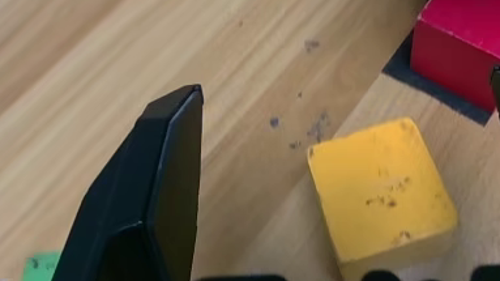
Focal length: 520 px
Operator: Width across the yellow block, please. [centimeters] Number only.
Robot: 3.9
